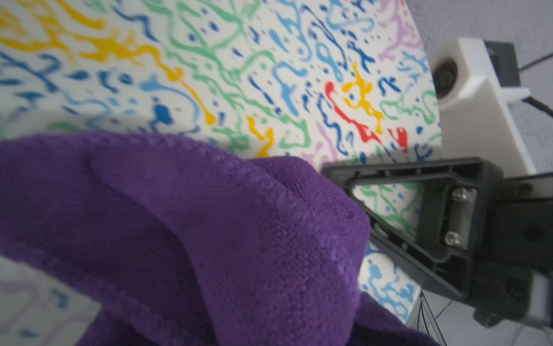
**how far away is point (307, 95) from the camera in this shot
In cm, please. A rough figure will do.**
10 cm.

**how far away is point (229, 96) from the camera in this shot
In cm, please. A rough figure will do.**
9 cm.

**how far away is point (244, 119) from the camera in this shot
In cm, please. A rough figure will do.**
9 cm.

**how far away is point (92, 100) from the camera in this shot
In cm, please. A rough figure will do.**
7 cm.

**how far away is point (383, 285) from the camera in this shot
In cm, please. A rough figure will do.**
11 cm.

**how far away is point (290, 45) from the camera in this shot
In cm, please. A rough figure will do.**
10 cm.

